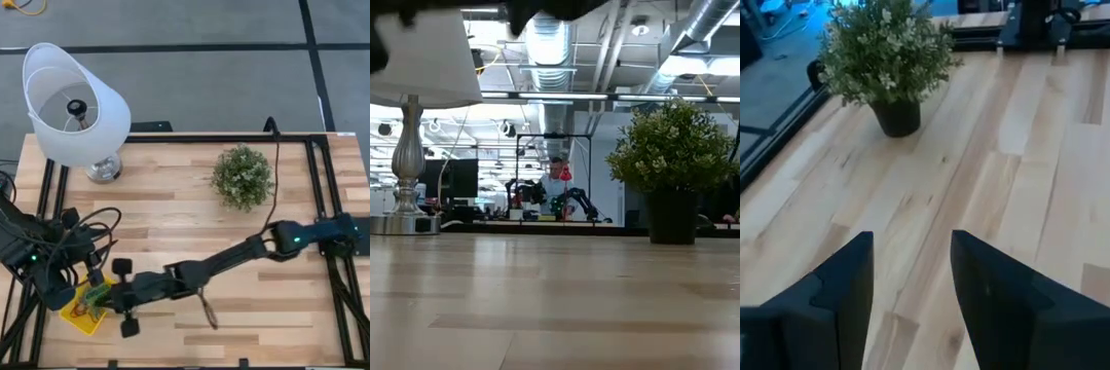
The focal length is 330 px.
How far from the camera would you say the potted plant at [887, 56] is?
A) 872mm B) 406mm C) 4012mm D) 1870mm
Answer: B) 406mm
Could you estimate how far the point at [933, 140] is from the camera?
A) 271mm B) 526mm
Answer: B) 526mm
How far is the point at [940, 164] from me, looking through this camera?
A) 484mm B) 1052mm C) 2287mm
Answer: A) 484mm
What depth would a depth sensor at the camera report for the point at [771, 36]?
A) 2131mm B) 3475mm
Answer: B) 3475mm
